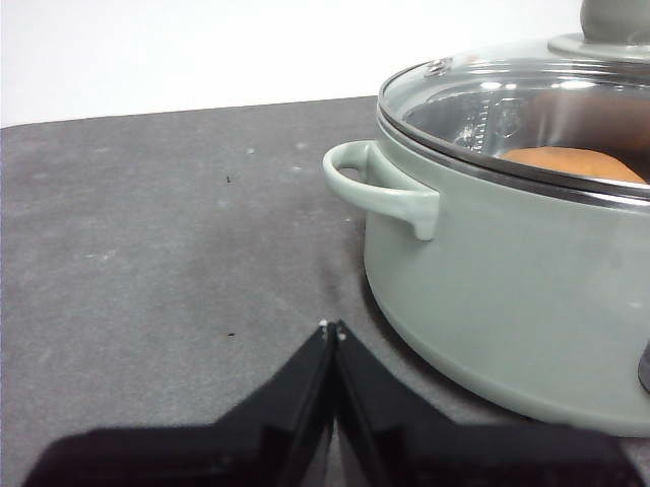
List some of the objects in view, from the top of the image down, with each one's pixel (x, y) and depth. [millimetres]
1. orange food item: [592, 163]; 276 mm
2. light green pot: [536, 304]; 189 mm

